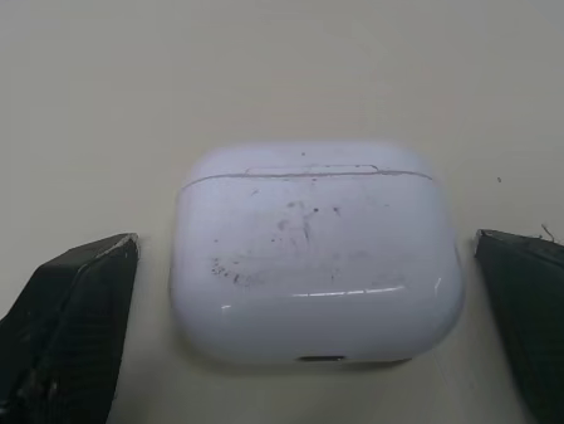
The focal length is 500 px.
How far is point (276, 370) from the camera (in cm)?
9.2
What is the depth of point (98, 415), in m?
0.07
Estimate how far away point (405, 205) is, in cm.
8.9
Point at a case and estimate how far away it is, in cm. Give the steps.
Pixel: (314, 251)
Endpoints: (172, 254), (459, 254)
Size in the image = 459 − 172 = 287 px
Actual size ≈ 5.0 cm
Distance from the camera = focal length × actual size ÷ size in the image = 500 × 5.0 ÷ 287 = 8.7 cm
